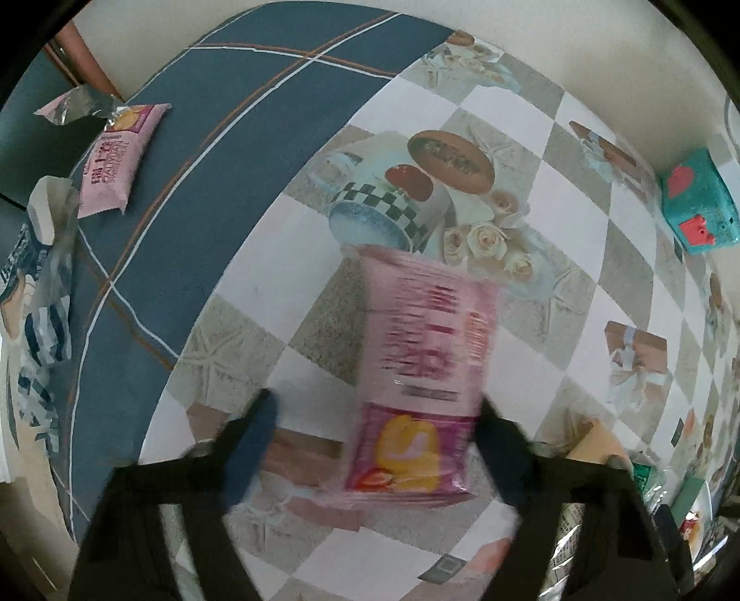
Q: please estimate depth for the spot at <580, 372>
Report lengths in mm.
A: I'd say 125 millimetres.
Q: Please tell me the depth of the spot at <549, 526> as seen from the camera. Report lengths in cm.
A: Roughly 4.3 centimetres.
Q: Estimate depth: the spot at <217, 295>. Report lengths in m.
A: 0.126 metres from the camera.
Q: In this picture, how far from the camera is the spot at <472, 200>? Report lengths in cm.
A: Estimated at 13.4 centimetres.
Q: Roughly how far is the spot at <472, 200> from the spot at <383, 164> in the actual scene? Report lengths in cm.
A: Estimated: 5.1 centimetres.
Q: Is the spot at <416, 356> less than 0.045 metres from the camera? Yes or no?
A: no
